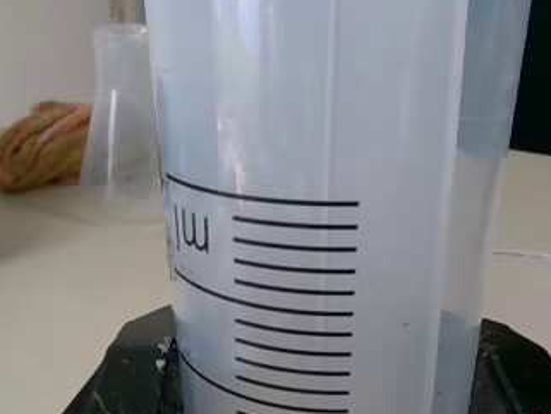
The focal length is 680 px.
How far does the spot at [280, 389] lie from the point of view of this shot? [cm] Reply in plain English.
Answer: The spot at [280, 389] sits 6.8 cm from the camera.
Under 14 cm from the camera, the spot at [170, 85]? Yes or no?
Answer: Yes
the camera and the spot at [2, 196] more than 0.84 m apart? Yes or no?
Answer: No
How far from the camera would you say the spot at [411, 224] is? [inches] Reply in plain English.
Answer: The depth of the spot at [411, 224] is 2.5 in.
